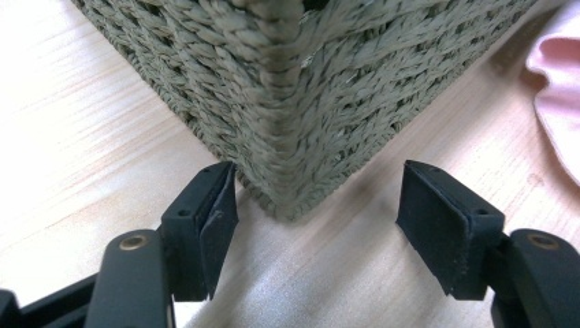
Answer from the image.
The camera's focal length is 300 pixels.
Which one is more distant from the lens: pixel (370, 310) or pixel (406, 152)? pixel (406, 152)
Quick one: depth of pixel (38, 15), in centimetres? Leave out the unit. 20.3
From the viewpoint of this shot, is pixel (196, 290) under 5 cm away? Nope
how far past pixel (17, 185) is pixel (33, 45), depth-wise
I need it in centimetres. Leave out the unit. 4.6
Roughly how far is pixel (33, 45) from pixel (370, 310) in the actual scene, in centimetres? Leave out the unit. 24.9
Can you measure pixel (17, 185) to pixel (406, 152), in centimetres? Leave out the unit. 19.4
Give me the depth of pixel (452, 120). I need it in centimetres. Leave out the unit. 16.1
